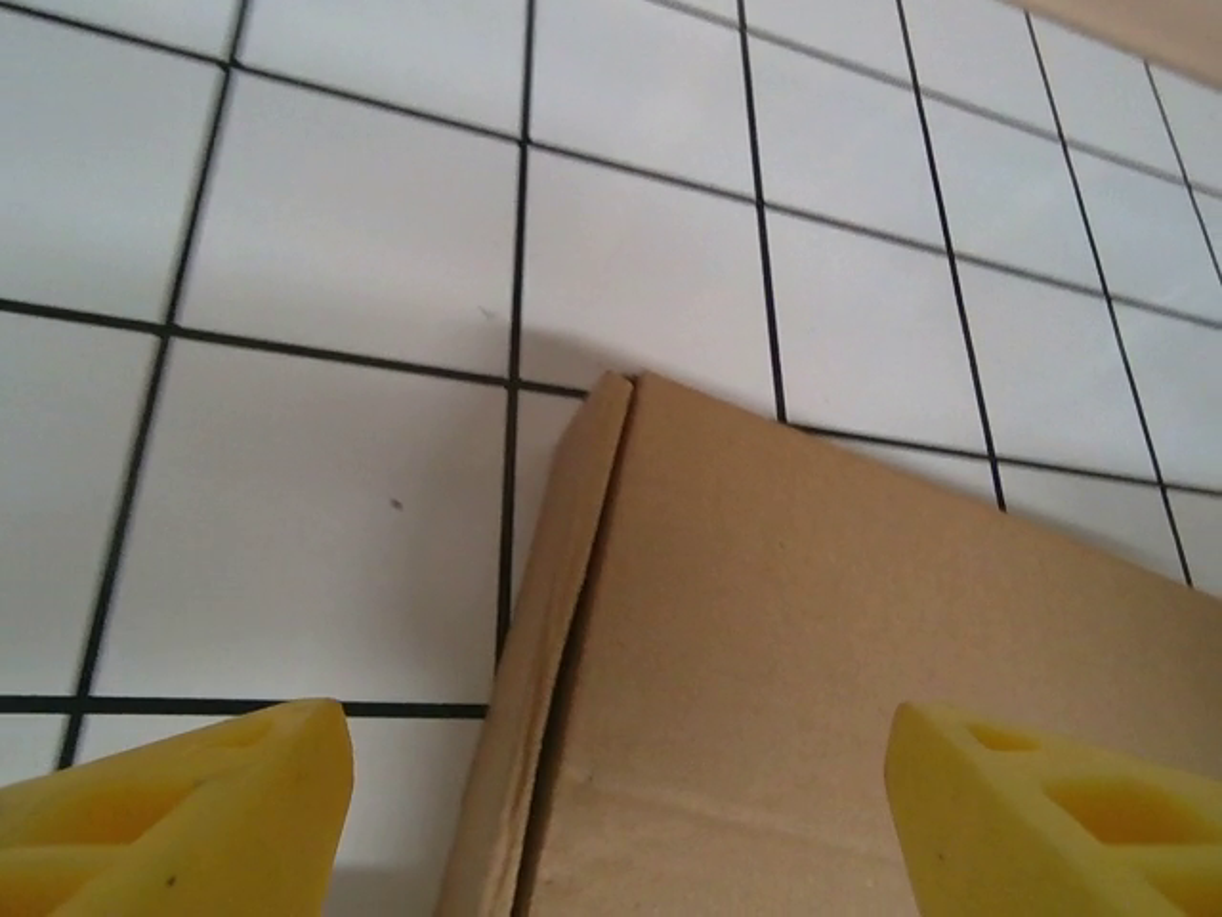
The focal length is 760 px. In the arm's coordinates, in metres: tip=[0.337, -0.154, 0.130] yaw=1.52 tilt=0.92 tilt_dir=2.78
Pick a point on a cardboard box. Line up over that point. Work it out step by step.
Cardboard box: pixel (745, 587)
Going straight down, the gripper lands at: (444, 761)
Error right in the image ≈ 0.063 m
Error up in the image ≈ 0.040 m
Image right, in the arm's axes = (cos(yaw), sin(yaw)) = (cos(1.52), sin(1.52)) = (0.051, 0.999)
Image up, in the arm's axes = (-sin(yaw), cos(yaw)) = (-0.999, 0.051)
Move = error right × image right + error up × image up = 0.063 × (0.051, 0.999) + 0.040 × (-0.999, 0.051) = (-0.037, 0.065) m
Target = tip + move = (0.337, -0.154) + (-0.037, 0.065) = (0.300, -0.089) m
Length of the move = √((-0.037)² + 0.065²) = 0.075 m
Lined up before moving (within 0.02 m)? 0.075 ≥ 0.02, so no
